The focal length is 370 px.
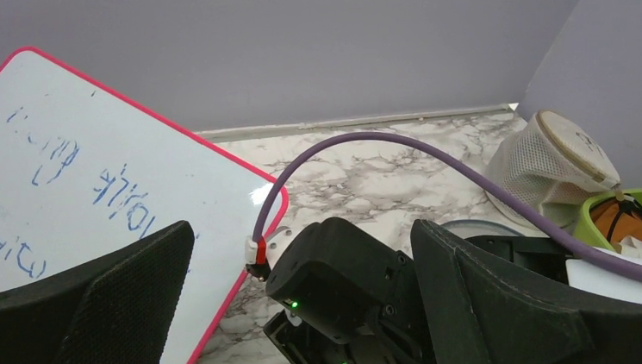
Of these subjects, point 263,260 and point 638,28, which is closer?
point 263,260

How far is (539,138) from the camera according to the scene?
563 millimetres

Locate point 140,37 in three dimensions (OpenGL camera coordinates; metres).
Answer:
(-0.265, 0.211, -0.541)

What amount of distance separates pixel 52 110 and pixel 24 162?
0.218ft

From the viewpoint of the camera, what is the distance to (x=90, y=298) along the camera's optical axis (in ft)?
0.263

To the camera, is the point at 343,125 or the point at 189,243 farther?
the point at 343,125

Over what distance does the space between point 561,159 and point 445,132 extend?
0.270 meters

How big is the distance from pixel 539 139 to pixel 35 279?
0.667 metres

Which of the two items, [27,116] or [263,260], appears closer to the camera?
[263,260]

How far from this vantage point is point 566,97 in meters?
0.812

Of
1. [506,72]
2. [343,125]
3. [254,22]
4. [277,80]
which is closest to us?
[254,22]

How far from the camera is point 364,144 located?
2.358ft

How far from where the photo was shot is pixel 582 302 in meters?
0.067

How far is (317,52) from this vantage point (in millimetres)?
651

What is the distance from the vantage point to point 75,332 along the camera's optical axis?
7.5 cm

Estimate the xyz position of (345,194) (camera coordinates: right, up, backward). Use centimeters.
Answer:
(4.0, -2.1, -62.0)

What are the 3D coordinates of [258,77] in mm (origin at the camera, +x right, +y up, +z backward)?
(-110, 182, -649)

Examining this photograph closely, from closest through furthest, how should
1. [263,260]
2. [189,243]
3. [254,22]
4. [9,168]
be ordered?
[189,243]
[263,260]
[9,168]
[254,22]

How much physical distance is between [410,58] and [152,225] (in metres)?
0.570

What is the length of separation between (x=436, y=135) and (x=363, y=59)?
224 mm

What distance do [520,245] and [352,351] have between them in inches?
5.12

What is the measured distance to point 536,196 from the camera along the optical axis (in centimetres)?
60.2

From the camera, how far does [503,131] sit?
2.689 feet
